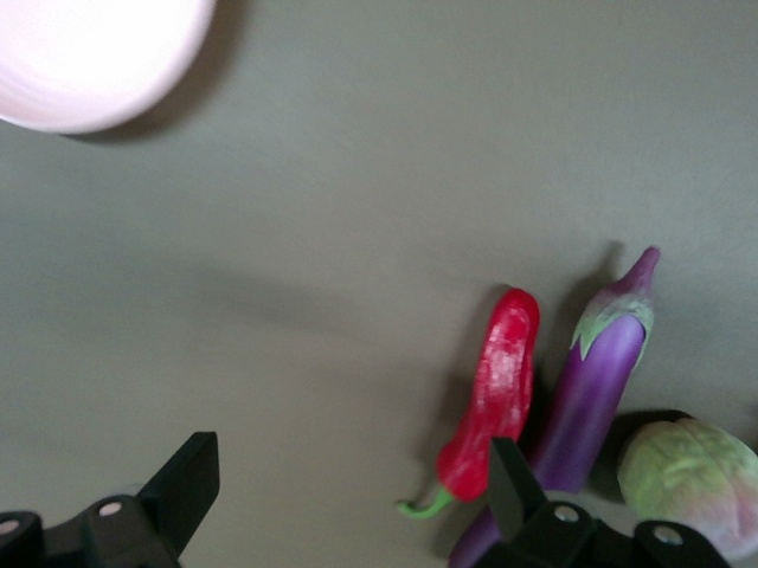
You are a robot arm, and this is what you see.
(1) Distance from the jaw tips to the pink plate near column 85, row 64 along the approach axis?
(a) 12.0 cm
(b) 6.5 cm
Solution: a
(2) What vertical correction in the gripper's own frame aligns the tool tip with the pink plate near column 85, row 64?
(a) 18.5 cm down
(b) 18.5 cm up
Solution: b
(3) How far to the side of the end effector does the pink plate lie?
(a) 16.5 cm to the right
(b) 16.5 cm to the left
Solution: b
